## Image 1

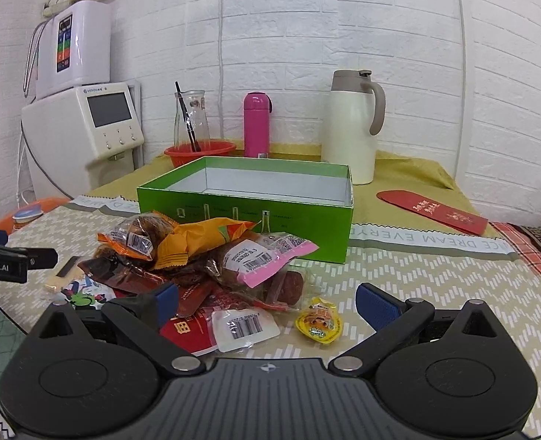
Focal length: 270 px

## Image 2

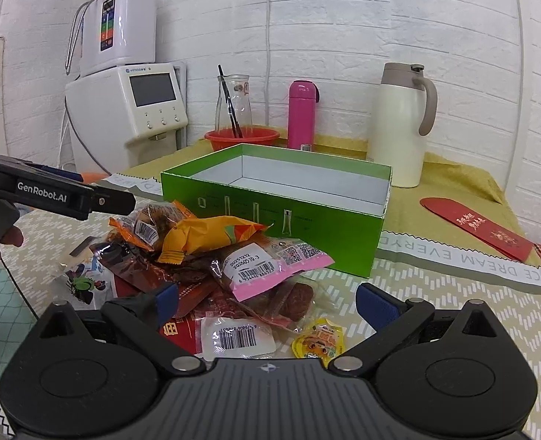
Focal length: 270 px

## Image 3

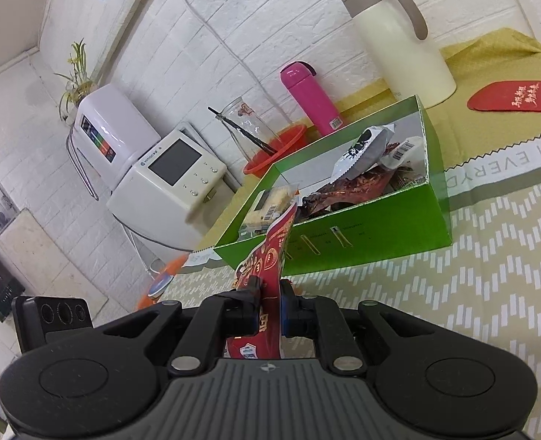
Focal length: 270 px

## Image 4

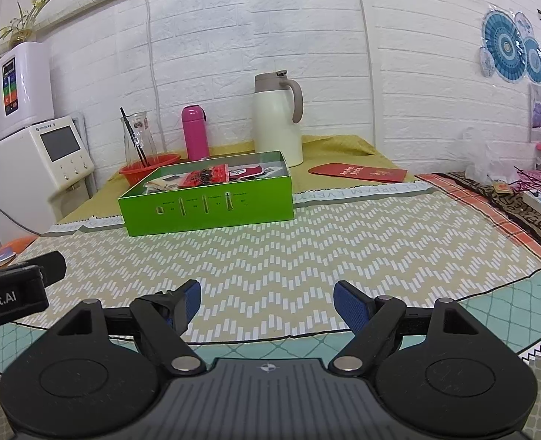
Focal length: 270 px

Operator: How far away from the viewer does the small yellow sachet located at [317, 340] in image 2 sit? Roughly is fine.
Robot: roughly 179 mm
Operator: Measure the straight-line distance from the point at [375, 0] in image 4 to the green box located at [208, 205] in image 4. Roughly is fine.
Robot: roughly 824 mm
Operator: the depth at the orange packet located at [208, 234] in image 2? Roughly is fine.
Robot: roughly 198 mm
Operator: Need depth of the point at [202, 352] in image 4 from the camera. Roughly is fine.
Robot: roughly 208 mm
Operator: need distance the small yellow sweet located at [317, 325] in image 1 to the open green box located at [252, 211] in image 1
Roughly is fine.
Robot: roughly 149 mm
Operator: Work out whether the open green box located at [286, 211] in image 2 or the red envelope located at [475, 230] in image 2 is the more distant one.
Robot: the red envelope
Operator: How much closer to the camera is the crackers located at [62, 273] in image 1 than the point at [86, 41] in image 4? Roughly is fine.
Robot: 380 mm
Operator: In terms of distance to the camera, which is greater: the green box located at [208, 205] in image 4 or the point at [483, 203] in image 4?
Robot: the point at [483, 203] in image 4
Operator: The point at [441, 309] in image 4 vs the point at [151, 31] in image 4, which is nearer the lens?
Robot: the point at [441, 309] in image 4
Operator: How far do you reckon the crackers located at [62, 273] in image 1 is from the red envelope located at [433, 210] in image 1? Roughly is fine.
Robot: roughly 589 mm
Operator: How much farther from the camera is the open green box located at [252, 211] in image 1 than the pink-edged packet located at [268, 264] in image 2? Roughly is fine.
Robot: 122 mm
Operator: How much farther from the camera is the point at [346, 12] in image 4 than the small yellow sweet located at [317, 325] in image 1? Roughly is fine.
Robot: 444 mm
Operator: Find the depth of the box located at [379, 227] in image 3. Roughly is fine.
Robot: roughly 216 mm
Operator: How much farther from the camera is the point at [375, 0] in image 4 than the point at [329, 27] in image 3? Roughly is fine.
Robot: 137 mm
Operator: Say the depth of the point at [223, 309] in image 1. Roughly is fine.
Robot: roughly 205 mm
